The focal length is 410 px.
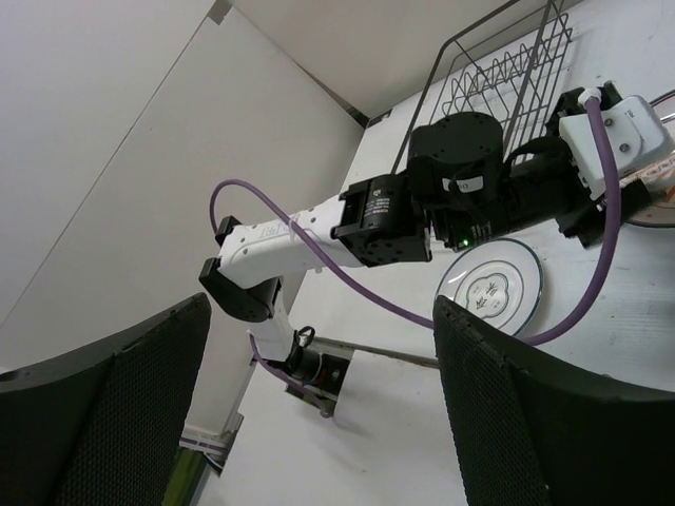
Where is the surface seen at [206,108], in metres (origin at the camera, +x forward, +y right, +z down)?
(1.078, -0.345, -0.397)

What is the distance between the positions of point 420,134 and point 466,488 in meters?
0.260

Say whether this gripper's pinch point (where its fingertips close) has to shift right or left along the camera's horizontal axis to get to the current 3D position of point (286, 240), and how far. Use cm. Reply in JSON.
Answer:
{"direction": "left", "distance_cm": 4.8}

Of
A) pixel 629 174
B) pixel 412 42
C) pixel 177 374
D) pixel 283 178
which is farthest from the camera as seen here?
pixel 283 178

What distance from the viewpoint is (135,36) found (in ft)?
3.201

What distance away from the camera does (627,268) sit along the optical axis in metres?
0.468

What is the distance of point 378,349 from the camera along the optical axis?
2.466 ft

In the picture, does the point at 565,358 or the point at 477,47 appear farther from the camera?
the point at 477,47

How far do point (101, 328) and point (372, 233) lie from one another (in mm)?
823

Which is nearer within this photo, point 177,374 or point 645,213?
point 177,374

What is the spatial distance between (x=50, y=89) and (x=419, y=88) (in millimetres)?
884

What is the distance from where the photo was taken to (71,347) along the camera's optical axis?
899 mm

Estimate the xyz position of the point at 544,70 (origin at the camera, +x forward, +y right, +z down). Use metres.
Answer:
(0.740, 0.375, -0.343)

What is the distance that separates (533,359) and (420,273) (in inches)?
26.66

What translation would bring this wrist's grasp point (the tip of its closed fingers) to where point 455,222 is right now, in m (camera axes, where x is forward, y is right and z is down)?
(0.202, 0.106, -0.047)

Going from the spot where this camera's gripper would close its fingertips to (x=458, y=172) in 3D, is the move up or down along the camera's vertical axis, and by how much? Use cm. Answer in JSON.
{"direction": "up", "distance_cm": 7.9}

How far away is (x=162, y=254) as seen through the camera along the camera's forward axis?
1011mm

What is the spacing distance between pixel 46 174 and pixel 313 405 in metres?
0.748

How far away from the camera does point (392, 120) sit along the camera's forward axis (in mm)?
1152

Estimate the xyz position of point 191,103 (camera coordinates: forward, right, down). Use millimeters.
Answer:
(1057, -377, -400)

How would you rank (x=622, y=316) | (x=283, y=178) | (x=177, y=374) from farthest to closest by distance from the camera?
(x=283, y=178) > (x=622, y=316) > (x=177, y=374)

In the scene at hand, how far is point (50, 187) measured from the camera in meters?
0.881

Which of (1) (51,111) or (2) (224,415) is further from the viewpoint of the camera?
(2) (224,415)

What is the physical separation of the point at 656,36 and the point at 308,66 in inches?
34.43

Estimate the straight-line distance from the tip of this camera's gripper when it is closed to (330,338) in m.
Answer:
0.758

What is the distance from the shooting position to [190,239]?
1048 mm

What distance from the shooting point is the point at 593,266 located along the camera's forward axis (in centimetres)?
50.1
